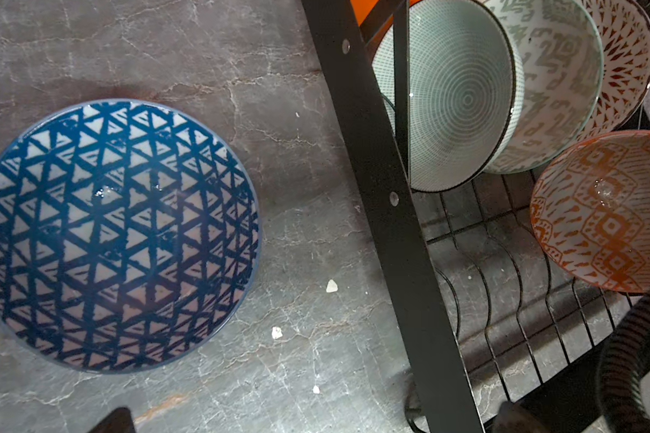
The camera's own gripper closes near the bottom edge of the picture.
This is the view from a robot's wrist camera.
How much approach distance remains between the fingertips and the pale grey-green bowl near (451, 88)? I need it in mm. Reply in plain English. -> The forward offset of the pale grey-green bowl near (451, 88) from the gripper's fingertips along the gripper's axis is 184 mm.
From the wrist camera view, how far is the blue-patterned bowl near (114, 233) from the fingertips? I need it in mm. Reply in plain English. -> Measured at the fingertips, my distance to the blue-patterned bowl near (114, 233) is 160 mm.
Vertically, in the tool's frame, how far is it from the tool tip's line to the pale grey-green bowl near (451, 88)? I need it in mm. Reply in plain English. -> Looking through the wrist camera, the vertical separation between the gripper's forward line and the pale grey-green bowl near (451, 88) is 53 mm up.
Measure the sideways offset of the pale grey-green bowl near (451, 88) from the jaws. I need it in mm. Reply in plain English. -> The side-to-side move that centers the gripper on the pale grey-green bowl near (451, 88) is 92 mm to the right.
